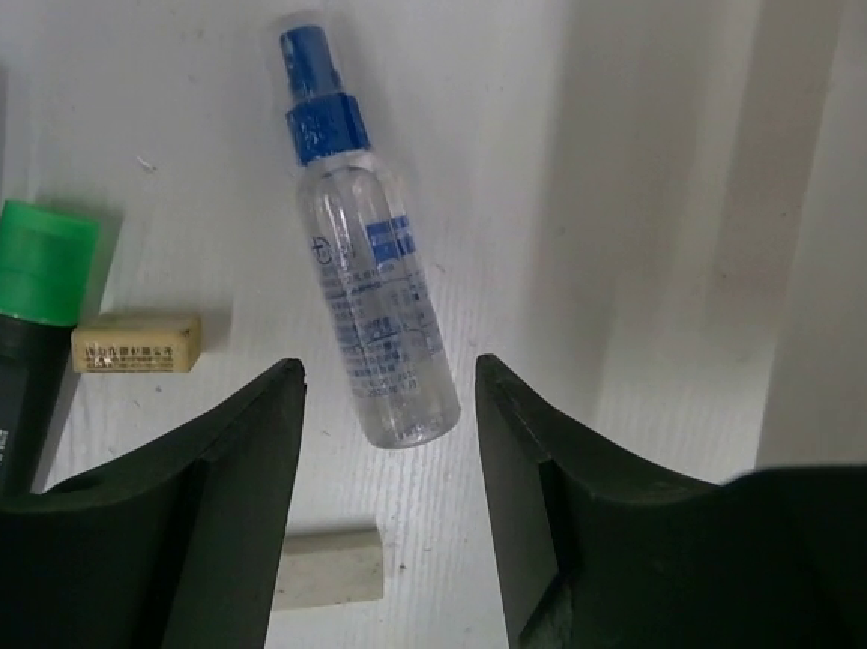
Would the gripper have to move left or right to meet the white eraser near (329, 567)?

Left.

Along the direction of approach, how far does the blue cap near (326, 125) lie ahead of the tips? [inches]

~2.6 in.

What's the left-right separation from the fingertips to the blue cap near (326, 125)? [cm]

1.9 cm to the left.

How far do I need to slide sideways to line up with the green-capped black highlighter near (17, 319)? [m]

0.108 m to the left.

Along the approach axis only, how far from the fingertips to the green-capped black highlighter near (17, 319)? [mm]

~22 mm.

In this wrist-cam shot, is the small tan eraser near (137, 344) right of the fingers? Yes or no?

No.

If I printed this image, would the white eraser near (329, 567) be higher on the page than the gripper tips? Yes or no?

No.

